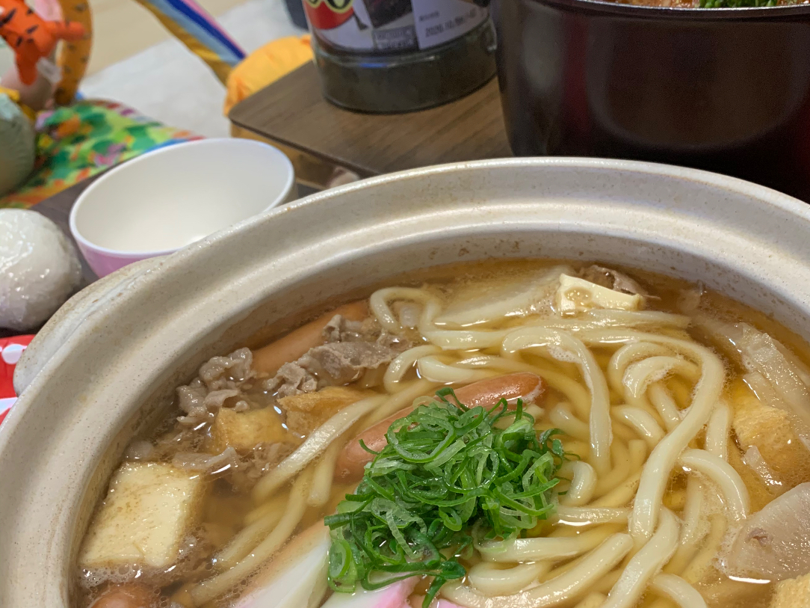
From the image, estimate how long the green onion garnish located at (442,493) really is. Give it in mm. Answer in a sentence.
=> The maximum extent of the green onion garnish located at (442,493) is roughly 73 millimeters.
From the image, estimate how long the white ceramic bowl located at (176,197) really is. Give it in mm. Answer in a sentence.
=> The maximum extent of the white ceramic bowl located at (176,197) is roughly 105 millimeters.
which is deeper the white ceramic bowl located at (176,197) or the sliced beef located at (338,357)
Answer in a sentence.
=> Comparing the white ceramic bowl located at (176,197) with the sliced beef located at (338,357), the object at greater depth is the white ceramic bowl.
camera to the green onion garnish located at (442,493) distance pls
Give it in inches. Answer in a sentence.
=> Measured from the camera, the green onion garnish located at (442,493) is 12.0 inches away.
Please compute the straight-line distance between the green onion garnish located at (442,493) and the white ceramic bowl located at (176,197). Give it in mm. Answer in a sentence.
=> The green onion garnish located at (442,493) and the white ceramic bowl located at (176,197) are 276 millimeters apart.
